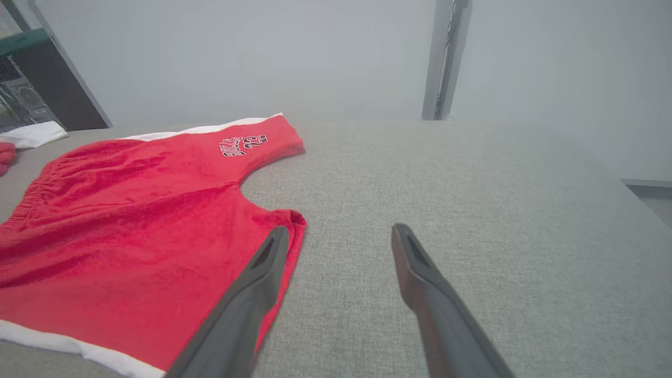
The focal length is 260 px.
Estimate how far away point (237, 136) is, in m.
0.36
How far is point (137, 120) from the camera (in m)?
0.77
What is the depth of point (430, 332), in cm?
6.9
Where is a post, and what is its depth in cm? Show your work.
Position in the image: (441, 58)
Edges: (429, 57), (460, 61)
Size in the image = √((460 - 429)² + (61 - 57)²) = 31 px
Physical size ≈ 6.8 cm
Distance from the camera = focal length · physical size / size in the image = 260 · 6.8 / 31 = 57.0 cm
